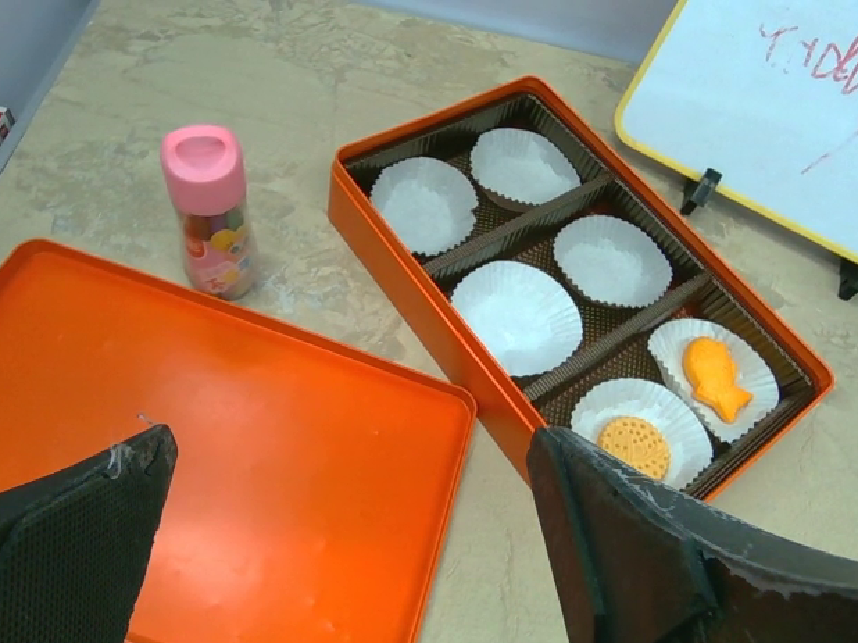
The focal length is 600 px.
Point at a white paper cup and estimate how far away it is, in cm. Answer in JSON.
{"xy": [511, 302], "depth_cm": 42.9}
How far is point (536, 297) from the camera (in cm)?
42.9
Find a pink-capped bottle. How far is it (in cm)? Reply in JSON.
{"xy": [202, 159], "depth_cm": 31.0}
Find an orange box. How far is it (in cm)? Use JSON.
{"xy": [708, 295], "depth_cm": 43.1}
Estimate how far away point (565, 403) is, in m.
0.396
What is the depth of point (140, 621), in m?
0.313
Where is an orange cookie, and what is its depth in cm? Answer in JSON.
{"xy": [631, 438], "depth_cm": 39.1}
